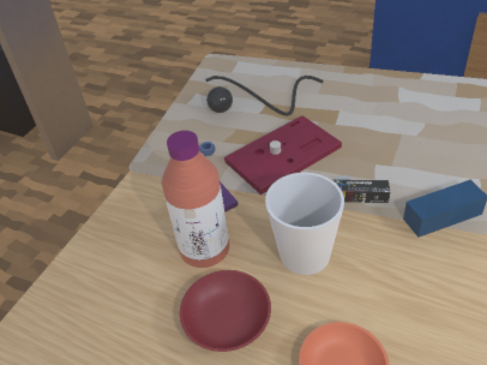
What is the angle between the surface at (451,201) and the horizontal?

1°.

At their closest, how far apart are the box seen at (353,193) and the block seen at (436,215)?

28 mm.

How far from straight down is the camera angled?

46°.

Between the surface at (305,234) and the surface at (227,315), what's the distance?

118 mm.

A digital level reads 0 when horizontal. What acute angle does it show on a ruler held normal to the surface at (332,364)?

90°.

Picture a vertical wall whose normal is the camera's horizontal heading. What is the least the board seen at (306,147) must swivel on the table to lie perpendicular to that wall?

59°.

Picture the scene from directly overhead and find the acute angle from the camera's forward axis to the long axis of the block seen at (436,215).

75°.

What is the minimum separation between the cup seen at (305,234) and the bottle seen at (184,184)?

47 mm.

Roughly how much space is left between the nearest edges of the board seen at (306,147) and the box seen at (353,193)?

51 mm.

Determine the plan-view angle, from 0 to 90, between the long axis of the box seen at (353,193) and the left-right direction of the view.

6°.

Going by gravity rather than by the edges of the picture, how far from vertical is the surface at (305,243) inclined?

8°.

